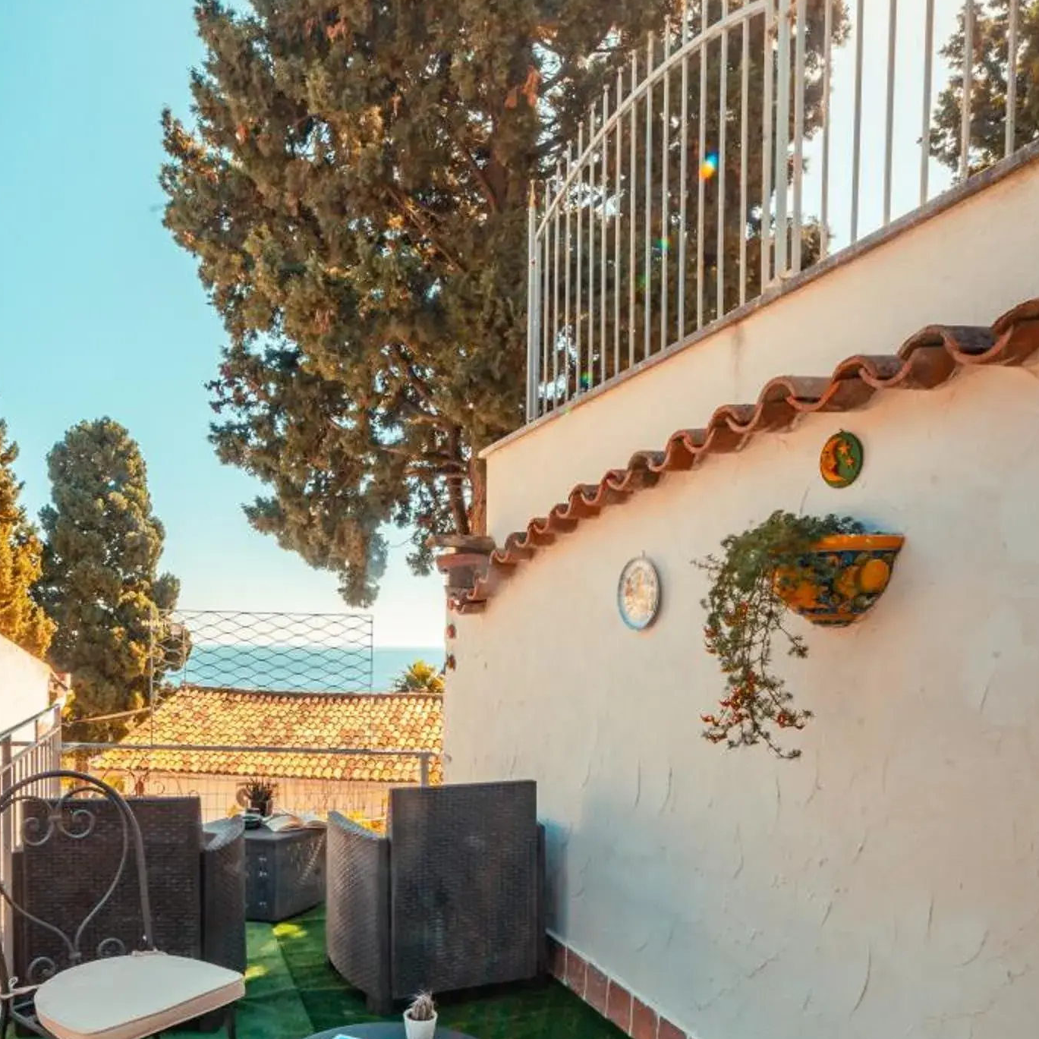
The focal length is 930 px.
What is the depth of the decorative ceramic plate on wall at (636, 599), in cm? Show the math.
Endpoints: (639, 557), (639, 632)
Physical size ≈ 27.5 cm
Size in the image = 632 - 557 = 75 px
Depth = focal length × physical size / size in the image = 930 × 27.5 / 75 = 341.0 cm
